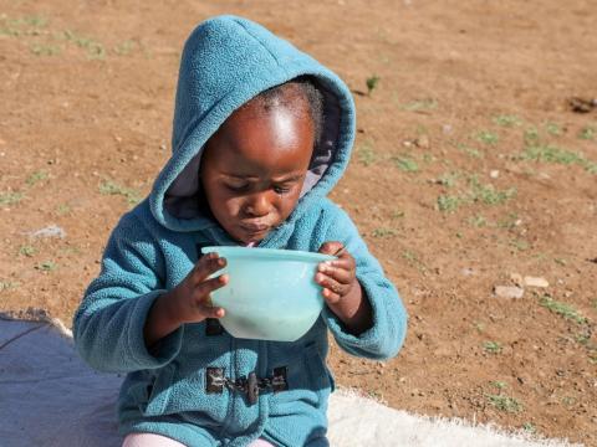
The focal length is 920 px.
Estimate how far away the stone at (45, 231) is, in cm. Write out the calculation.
Opposite edges: (29, 234), (65, 234)
Actual size ≈ 16.3 cm
Size in the image = 65 - 29 = 36 px
Depth = focal length * actual size / size in the image = 920 * 16.3 / 36 = 416.6 cm
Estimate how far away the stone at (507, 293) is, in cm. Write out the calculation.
Opposite edges: (493, 291), (524, 292)
Actual size ≈ 13.3 cm
Size in the image = sqrt((524 - 493)^2 + (292 - 291)^2) = 31 px
Depth = focal length * actual size / size in the image = 920 * 13.3 / 31 = 394.7 cm
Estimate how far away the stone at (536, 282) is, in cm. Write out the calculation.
Opposite edges: (523, 280), (549, 283)
Actual size ≈ 11.7 cm
Size in the image = sqrt((549 - 523)^2 + (283 - 280)^2) = 26 px
Depth = focal length * actual size / size in the image = 920 * 11.7 / 26 = 414.0 cm
